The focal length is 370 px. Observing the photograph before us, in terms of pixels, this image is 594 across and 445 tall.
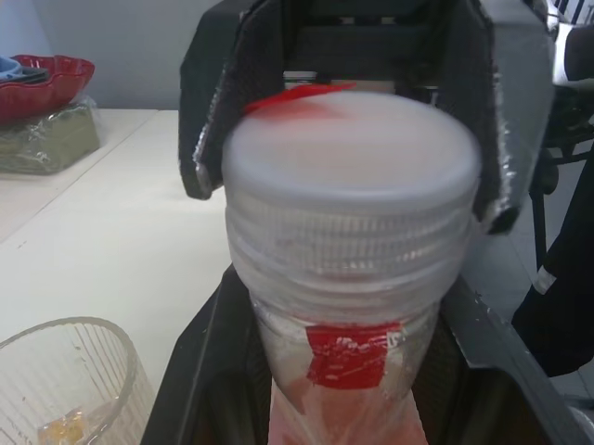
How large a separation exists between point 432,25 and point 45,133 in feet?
1.647

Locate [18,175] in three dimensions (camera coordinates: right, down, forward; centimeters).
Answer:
(-35.7, -5.9, 45.9)

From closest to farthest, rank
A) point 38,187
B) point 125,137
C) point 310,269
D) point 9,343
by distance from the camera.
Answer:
point 310,269 < point 9,343 < point 38,187 < point 125,137

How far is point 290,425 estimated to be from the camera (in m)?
0.071

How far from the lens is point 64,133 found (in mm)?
472

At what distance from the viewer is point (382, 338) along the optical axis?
5.4cm

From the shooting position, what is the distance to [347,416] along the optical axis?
62mm

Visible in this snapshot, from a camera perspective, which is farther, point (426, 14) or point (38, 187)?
point (38, 187)

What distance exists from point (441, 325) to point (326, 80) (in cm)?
7.0

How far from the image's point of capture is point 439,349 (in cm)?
6.1

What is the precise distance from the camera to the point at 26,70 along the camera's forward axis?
1.613 feet

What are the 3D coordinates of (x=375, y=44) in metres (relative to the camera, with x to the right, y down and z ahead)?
(0.019, -0.045, 0.091)

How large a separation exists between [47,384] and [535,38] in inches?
8.23

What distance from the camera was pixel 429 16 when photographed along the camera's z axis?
8.5cm

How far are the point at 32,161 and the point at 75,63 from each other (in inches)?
7.20

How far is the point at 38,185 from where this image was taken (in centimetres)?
44.0

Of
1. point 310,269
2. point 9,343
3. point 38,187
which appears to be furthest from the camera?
point 38,187

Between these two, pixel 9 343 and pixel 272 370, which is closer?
pixel 272 370

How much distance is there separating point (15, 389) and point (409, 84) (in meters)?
0.192

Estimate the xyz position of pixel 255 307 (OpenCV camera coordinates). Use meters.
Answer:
(-0.007, 0.014, 0.061)

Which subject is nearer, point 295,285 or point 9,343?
point 295,285

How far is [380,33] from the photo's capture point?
9.0 cm
